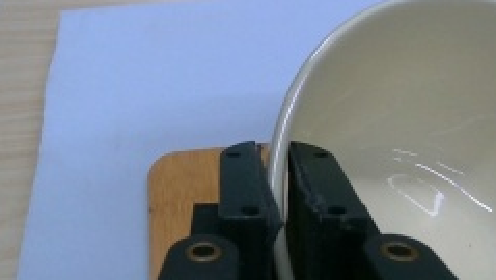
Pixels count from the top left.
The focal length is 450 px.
From this vantage point, how far off is the bowl near (469, 156)? Roughly is fine. The depth is 15 cm.
From this vantage point, how far off is the coaster near (181, 200)? Roughly is fine. The depth is 19 cm.
From this vantage point, how far off is pixel (59, 201)? Roughly is fine. The depth is 19 cm.
From this vantage point, how far off is pixel (117, 73)? Roughly is fine. The depth is 24 cm.
From this vantage point, how far off is pixel (177, 208)? Roughly is fine. The depth is 19 cm.
